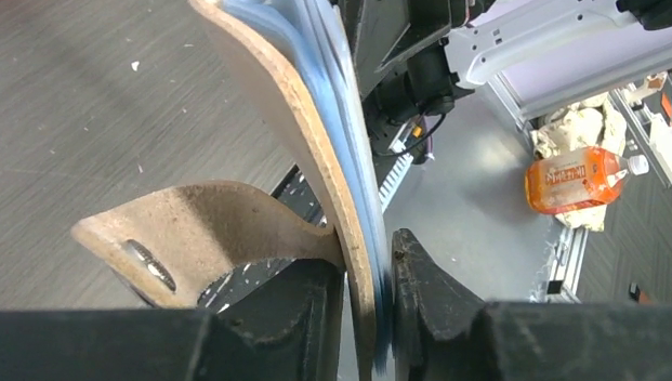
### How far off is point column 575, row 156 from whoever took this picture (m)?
0.789 metres.

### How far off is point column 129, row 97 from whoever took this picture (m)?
0.466 metres.

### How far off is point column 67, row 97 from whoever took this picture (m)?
0.434 metres.

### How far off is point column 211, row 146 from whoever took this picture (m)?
0.506 metres.

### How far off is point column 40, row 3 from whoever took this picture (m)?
0.437 metres.

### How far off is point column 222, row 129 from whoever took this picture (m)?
0.518 metres.

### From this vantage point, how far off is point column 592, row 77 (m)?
0.808 metres.

